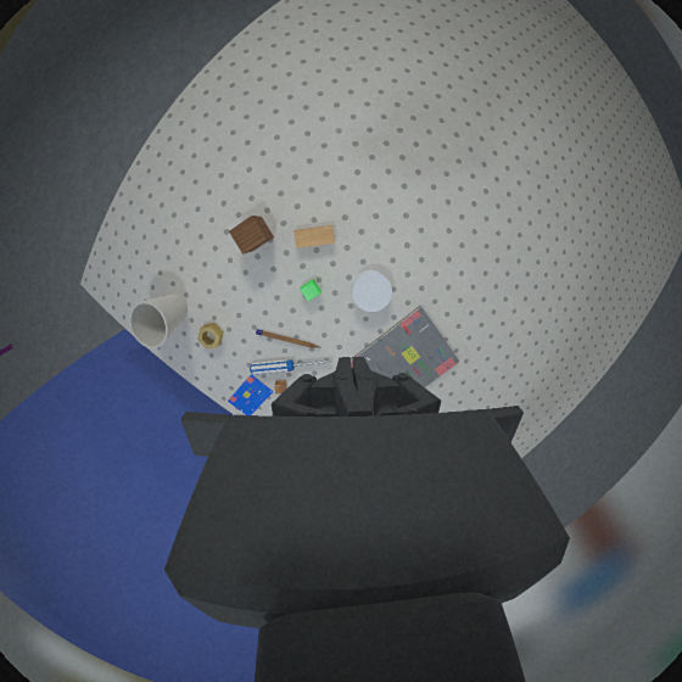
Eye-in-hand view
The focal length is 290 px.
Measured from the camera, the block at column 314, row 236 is 39.4 cm away.
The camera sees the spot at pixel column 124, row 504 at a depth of 43.8 cm.
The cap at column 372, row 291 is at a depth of 41.4 cm.
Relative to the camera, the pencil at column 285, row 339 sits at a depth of 46.3 cm.
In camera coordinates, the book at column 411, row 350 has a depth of 47.1 cm.
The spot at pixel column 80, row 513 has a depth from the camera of 33.8 cm.
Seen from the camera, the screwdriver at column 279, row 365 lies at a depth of 46.9 cm.
